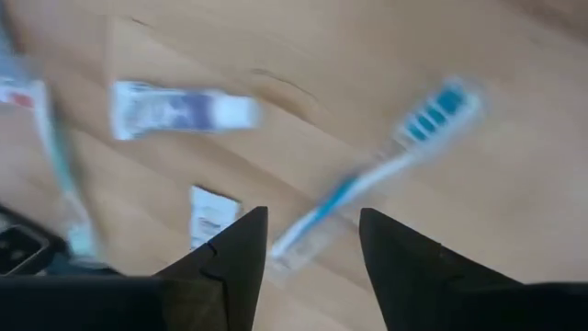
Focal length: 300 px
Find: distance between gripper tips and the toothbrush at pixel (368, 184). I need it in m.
About 0.065 m.
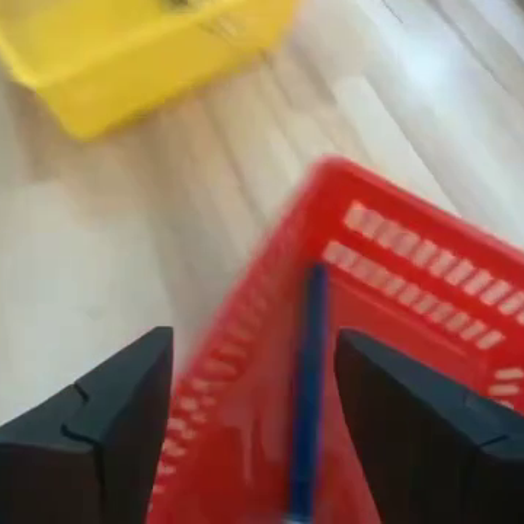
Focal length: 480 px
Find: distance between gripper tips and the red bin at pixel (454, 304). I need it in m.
About 0.113 m.
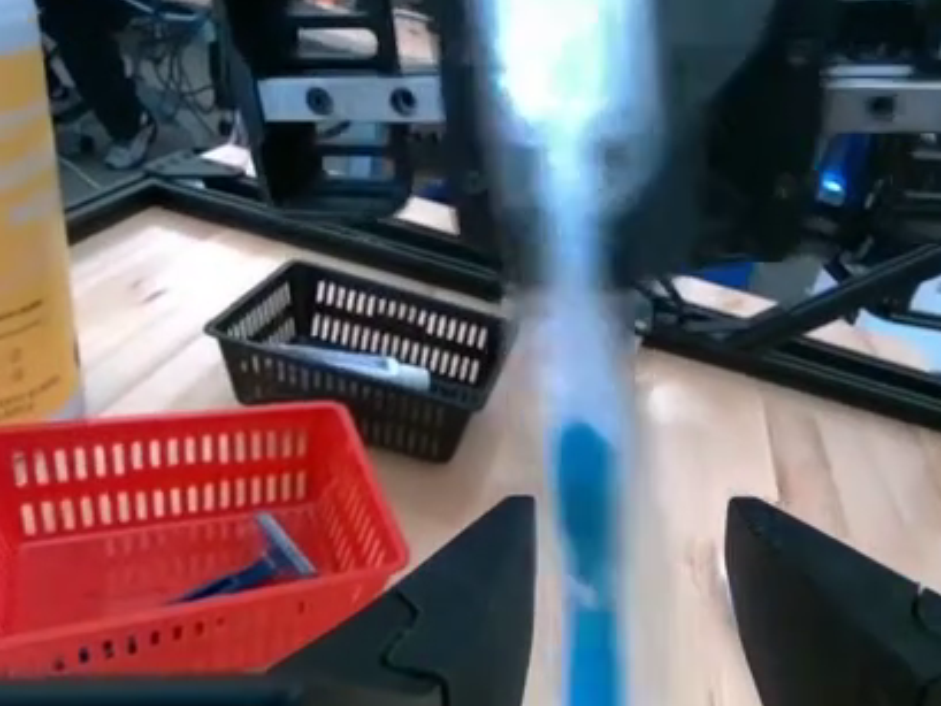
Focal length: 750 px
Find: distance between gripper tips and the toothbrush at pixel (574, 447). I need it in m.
About 0.018 m.
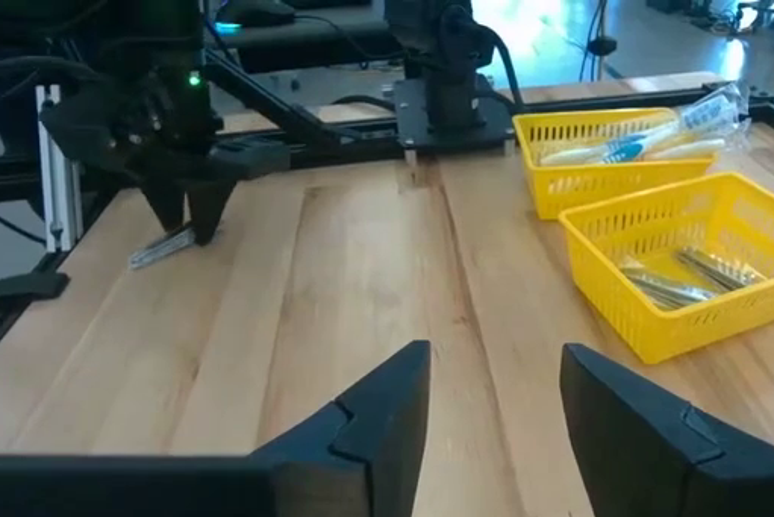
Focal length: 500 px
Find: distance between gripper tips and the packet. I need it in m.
About 0.401 m.
